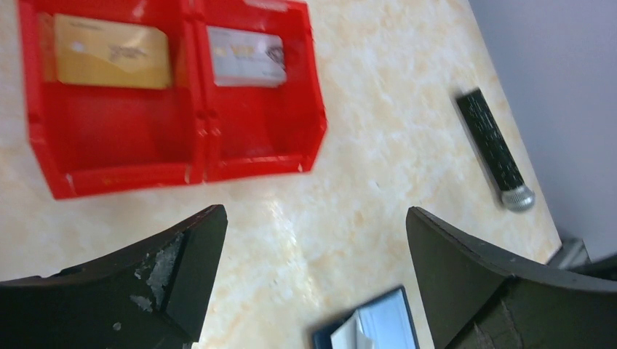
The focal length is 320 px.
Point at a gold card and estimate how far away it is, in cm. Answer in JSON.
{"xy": [112, 54], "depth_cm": 29.6}
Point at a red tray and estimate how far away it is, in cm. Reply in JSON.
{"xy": [121, 138], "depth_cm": 30.7}
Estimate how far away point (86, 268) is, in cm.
7.4
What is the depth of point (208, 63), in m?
0.28
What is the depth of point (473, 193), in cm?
53.7
